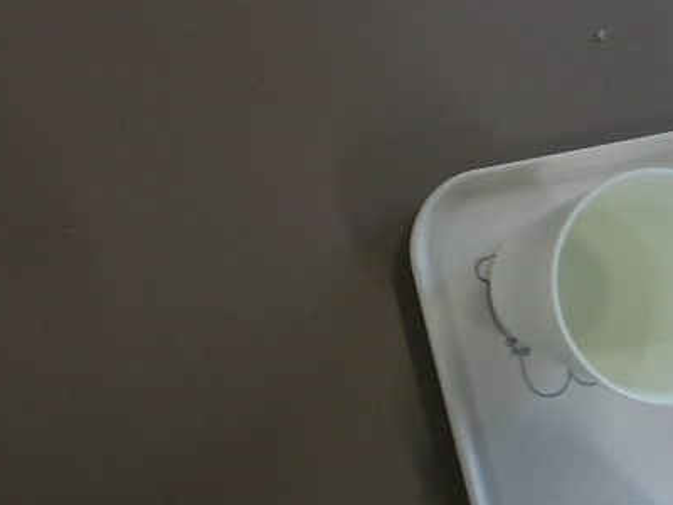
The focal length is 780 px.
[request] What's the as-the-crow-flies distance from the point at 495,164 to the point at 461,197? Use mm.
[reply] 25 millimeters
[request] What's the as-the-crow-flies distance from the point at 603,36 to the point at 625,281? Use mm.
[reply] 110 millimeters
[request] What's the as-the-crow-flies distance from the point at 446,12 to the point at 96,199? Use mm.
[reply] 169 millimeters
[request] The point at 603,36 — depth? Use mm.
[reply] 350 millimeters
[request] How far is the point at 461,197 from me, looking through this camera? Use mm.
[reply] 328 millimeters
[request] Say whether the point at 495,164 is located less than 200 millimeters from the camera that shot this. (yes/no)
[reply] No
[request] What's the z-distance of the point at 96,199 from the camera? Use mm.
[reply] 310 millimeters
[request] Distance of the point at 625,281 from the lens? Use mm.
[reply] 336 millimeters
